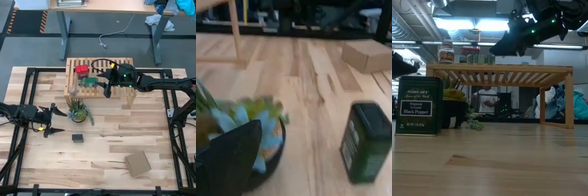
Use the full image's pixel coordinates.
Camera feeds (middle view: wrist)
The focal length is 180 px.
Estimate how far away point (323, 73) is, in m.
0.456
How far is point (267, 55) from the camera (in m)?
0.528
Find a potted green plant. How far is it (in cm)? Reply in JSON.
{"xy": [200, 118], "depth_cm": 13.6}
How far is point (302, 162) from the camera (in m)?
0.236
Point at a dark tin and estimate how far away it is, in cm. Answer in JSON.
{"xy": [366, 142], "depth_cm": 17.8}
